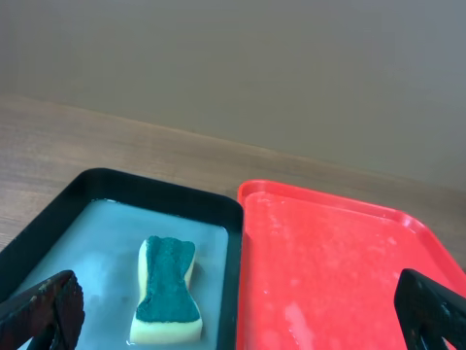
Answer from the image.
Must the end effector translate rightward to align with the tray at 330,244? yes
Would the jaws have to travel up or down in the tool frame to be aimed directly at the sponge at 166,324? down
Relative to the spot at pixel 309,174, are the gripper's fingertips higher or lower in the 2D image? lower
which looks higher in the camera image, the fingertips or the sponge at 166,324 the fingertips
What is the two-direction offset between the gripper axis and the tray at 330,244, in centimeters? 11.8 centimeters right / 18.5 centimeters down
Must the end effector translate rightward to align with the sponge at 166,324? no
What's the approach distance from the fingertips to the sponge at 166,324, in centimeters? 9.2 centimeters
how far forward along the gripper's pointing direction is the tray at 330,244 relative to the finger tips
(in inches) 10.0 inches
